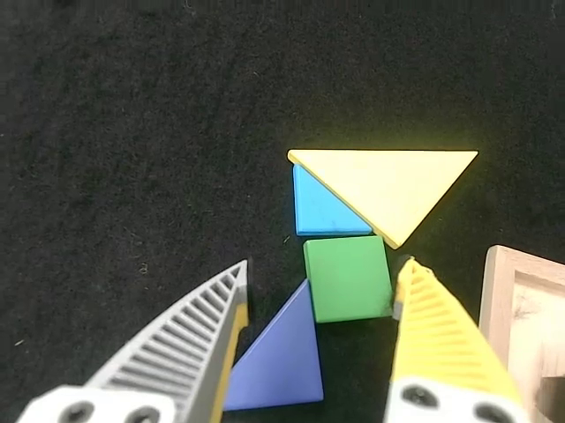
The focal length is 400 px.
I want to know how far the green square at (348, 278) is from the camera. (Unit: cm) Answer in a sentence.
The z-distance from the camera to the green square at (348, 278) is 17.3cm.
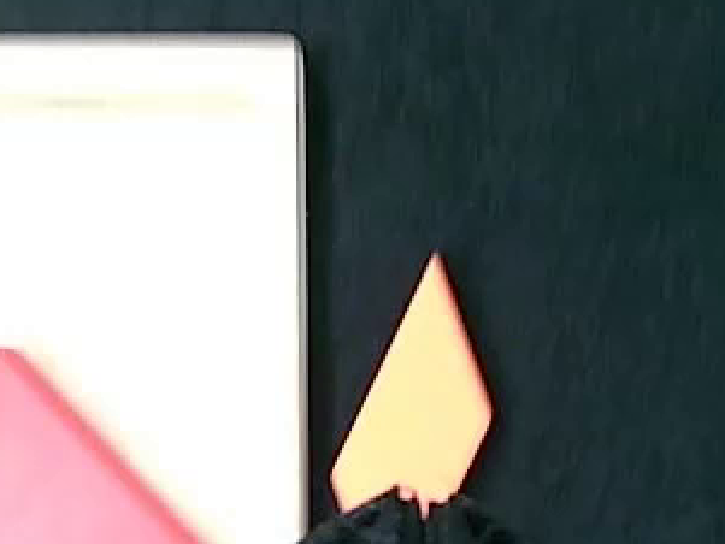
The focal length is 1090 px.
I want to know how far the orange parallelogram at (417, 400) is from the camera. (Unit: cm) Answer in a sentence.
The z-distance from the camera to the orange parallelogram at (417, 400) is 22.0cm.
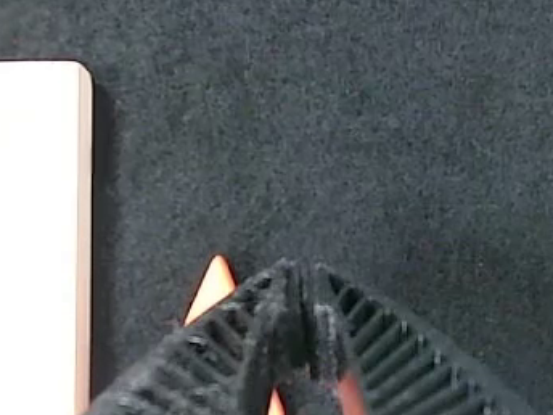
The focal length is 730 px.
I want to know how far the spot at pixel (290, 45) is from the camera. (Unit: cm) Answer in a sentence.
The z-distance from the camera to the spot at pixel (290, 45) is 16.6cm.
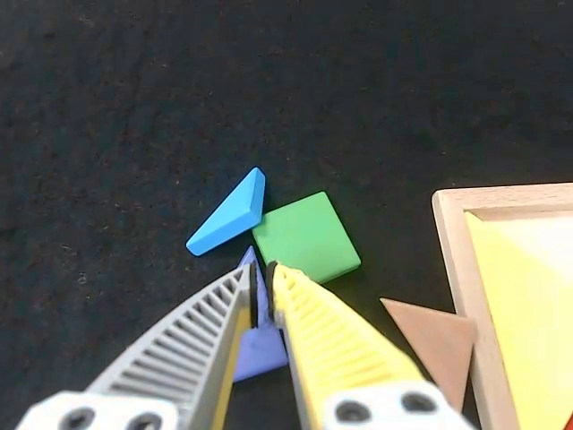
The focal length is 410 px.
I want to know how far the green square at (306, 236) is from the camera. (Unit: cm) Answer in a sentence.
The z-distance from the camera to the green square at (306, 236) is 16.7cm.
